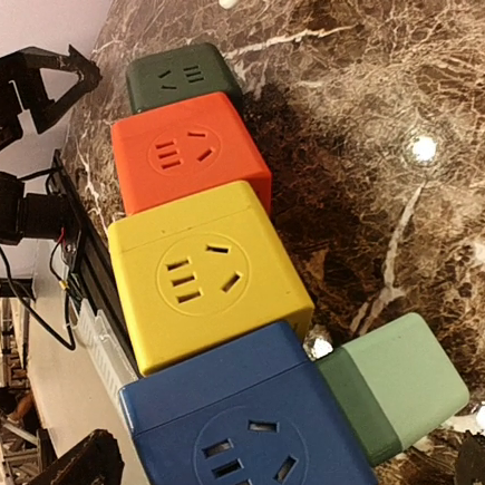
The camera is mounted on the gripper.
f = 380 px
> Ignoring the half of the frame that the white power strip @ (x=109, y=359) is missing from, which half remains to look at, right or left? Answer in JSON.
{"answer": "left"}
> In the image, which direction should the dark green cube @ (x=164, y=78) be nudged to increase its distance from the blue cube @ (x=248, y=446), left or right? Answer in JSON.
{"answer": "left"}
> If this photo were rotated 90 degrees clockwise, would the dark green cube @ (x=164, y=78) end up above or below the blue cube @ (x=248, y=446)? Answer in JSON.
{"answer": "above"}
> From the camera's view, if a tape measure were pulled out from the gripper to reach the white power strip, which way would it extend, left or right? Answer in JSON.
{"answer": "left"}
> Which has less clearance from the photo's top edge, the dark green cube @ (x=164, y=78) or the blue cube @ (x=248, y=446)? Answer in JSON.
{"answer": "the dark green cube"}
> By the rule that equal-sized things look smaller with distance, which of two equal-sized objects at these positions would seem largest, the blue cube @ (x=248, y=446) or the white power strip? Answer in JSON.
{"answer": "the blue cube"}
